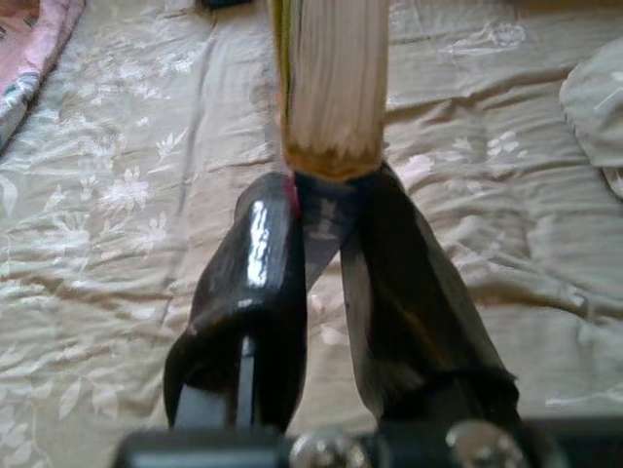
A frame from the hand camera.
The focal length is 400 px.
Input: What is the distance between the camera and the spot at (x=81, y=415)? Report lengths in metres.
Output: 0.379 m
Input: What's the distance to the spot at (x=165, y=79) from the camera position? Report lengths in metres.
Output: 0.719 m
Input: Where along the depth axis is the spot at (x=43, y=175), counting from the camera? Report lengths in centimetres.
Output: 60.9 cm
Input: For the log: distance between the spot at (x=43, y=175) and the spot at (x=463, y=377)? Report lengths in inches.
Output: 27.9 in
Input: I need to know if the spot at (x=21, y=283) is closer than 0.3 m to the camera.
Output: no
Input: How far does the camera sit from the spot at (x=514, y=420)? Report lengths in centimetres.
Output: 6.4 cm
